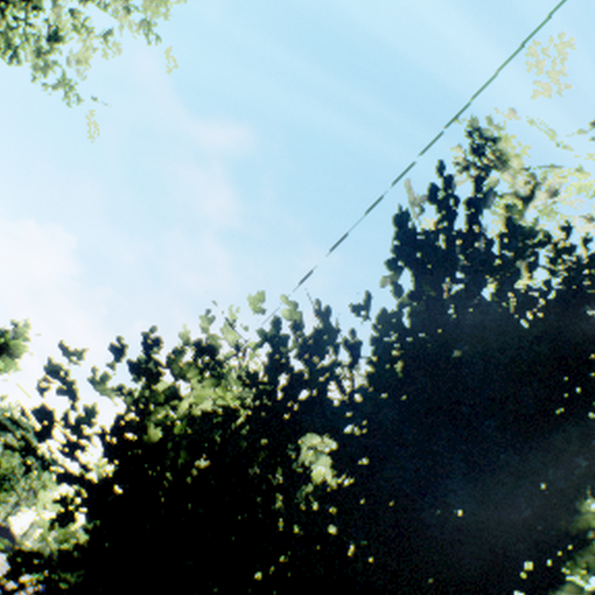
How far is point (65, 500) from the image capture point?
3.45 meters

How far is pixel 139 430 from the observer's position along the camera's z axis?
3.77 m

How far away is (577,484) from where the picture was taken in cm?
373

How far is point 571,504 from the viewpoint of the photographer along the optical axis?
370cm

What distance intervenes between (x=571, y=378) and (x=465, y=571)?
150cm

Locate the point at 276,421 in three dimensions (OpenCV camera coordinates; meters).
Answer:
(-0.13, 0.66, 3.54)

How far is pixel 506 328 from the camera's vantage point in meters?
4.18

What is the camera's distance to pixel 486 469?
3671 millimetres

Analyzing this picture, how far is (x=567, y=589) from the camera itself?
9.54 ft

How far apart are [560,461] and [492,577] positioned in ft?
3.24

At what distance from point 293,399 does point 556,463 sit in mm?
1496

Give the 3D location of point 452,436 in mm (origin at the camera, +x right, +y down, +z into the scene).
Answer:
(768, 703, 3448)

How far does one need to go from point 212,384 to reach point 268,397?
35 centimetres

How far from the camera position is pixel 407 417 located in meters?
3.42

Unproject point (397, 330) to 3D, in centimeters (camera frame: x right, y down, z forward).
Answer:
(51, 18, 355)

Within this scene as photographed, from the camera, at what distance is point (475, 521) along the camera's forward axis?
3.09 metres
